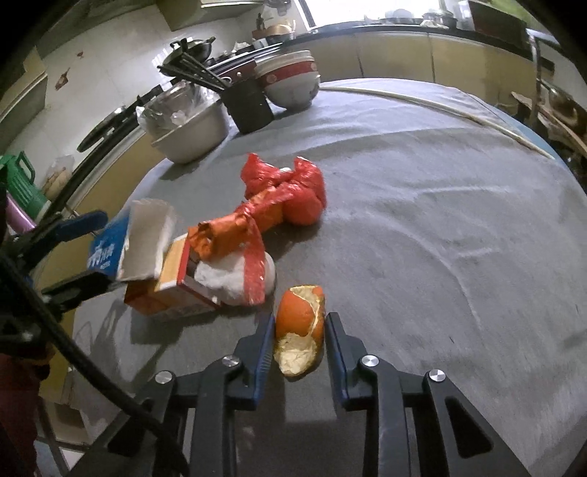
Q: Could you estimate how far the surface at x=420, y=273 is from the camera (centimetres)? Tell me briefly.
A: From the viewpoint of this photo, the surface at x=420, y=273 is 13.3cm away.
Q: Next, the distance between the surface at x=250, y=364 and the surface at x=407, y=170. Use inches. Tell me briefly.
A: Between the surface at x=250, y=364 and the surface at x=407, y=170, the distance is 8.2in.
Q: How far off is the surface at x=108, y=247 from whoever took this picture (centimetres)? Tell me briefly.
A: From the viewpoint of this photo, the surface at x=108, y=247 is 12.1cm away.
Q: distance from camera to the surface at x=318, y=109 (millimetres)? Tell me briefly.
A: The surface at x=318, y=109 appears at a camera distance of 336mm.
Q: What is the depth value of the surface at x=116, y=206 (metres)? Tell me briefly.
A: The estimated depth of the surface at x=116, y=206 from the camera is 0.469m.
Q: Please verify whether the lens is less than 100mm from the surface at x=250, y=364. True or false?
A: True.
